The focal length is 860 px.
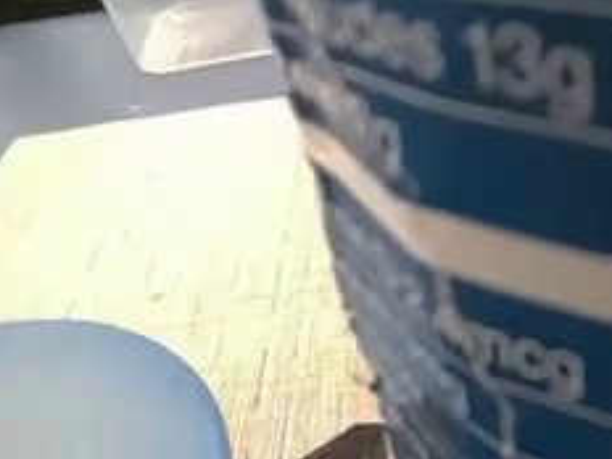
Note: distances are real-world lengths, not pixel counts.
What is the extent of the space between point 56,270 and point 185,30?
222mm

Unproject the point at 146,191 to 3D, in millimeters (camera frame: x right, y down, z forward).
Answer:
(-81, -19, 486)

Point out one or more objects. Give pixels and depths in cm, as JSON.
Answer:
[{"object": "narrow printed side panel", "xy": [510, 410], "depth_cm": 6.1}]

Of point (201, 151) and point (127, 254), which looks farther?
point (201, 151)

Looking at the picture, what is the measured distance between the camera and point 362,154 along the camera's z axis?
0.200ft

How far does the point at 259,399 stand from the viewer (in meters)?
0.331

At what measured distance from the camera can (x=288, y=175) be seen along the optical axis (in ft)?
1.526

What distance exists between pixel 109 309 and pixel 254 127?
0.161m

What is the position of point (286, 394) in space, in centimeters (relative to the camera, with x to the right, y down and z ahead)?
(-0.6, 6.3, 32.9)

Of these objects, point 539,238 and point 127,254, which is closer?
point 539,238

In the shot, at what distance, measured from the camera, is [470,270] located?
2.27 inches

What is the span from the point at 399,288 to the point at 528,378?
0.012 metres

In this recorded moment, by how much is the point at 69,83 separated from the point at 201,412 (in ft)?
1.414

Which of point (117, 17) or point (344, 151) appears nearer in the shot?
point (344, 151)

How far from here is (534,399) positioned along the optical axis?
0.194 ft

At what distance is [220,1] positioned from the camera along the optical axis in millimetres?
589

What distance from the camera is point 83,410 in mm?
287

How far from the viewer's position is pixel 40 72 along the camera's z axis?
2.174 feet
